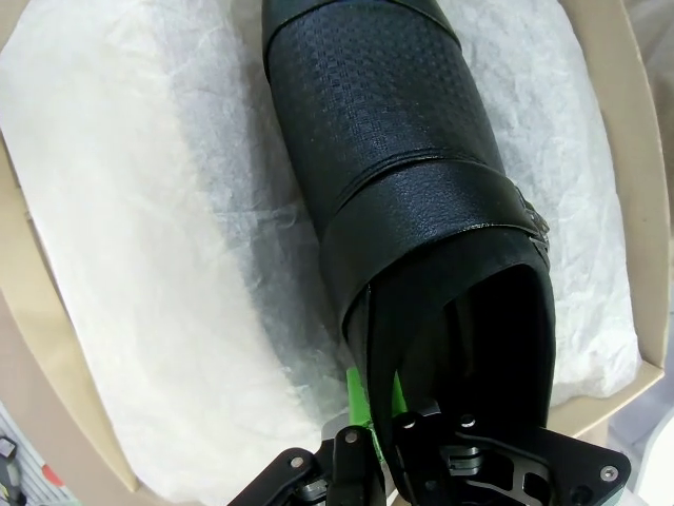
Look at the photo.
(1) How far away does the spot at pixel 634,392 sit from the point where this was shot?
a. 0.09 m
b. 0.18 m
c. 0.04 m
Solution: b
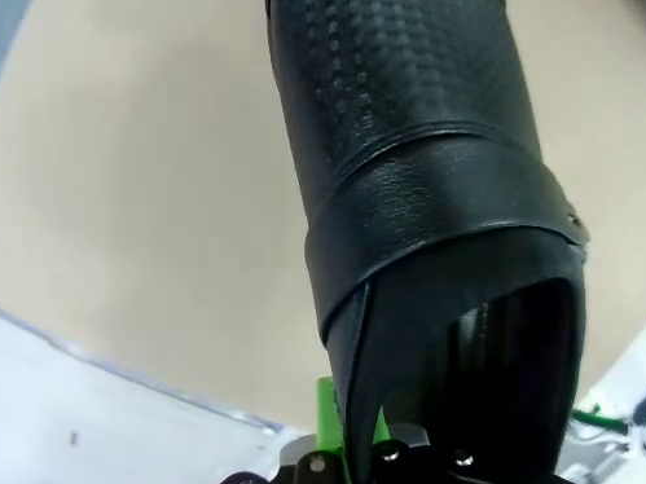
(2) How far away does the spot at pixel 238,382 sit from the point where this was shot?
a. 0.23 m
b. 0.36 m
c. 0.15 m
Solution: b
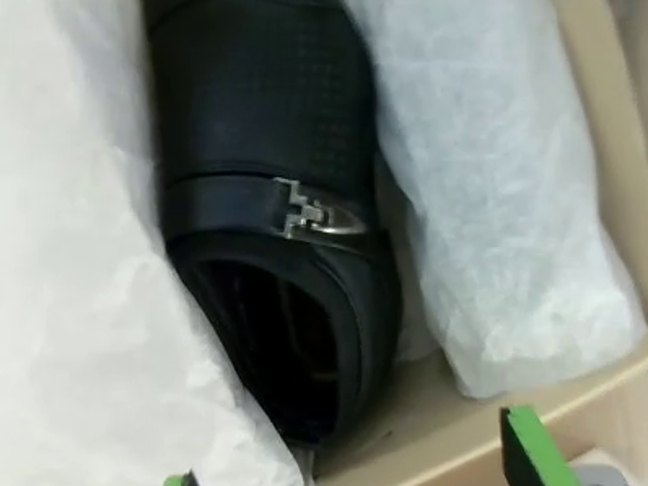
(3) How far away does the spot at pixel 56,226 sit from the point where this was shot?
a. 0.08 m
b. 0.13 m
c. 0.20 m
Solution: c
